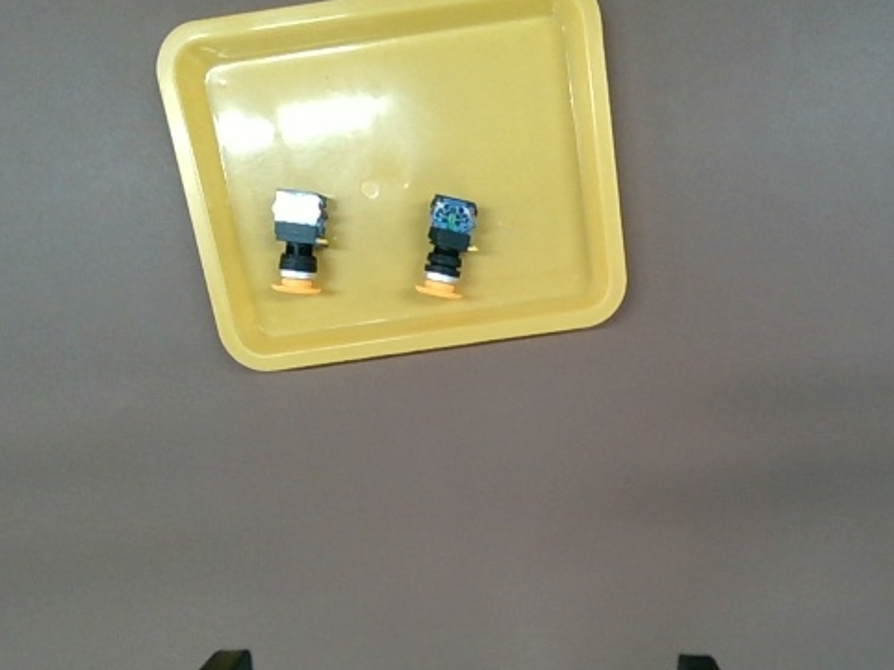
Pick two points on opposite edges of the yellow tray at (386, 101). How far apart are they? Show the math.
Actual span ≈ 33.8 cm
Opposite edges: (187, 202), (611, 142)
Apparent span = √((611 − 187)² + (202 − 142)²) = 428 px
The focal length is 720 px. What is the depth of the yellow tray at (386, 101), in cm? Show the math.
Depth = focal length × actual span ÷ apparent span = 720 × 33.8 ÷ 428 = 56.9 cm
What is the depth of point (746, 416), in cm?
63.3
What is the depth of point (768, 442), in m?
0.64
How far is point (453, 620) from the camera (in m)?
0.68
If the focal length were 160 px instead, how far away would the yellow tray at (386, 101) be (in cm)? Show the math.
Depth = focal length × actual span ÷ apparent span = 160 × 33.8 ÷ 428 = 12.6 cm
